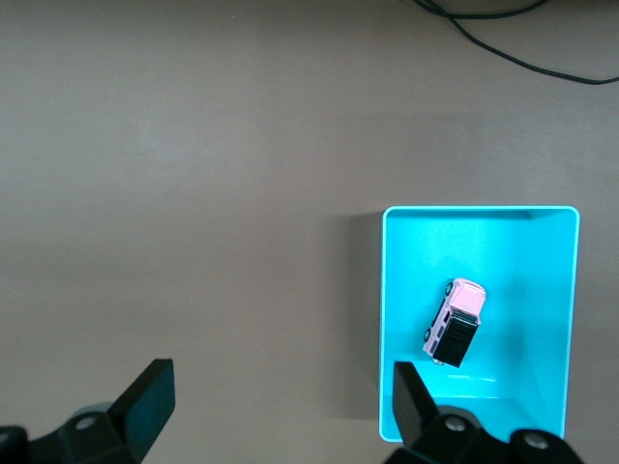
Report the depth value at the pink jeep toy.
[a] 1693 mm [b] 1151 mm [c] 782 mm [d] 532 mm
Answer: [d]
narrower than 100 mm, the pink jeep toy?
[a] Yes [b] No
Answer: [a]
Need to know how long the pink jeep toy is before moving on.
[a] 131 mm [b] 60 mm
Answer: [a]
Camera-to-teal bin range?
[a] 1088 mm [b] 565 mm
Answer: [b]
